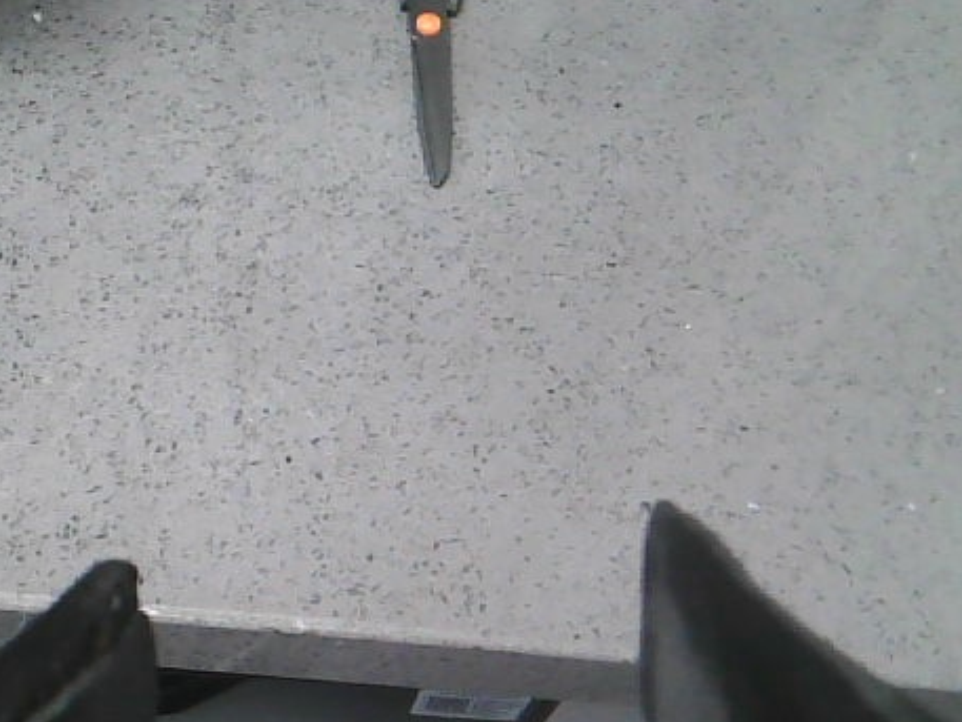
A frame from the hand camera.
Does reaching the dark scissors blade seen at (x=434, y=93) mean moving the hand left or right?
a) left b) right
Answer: b
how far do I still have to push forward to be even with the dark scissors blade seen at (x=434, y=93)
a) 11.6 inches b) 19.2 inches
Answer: a
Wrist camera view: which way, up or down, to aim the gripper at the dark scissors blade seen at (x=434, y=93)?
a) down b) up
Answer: b
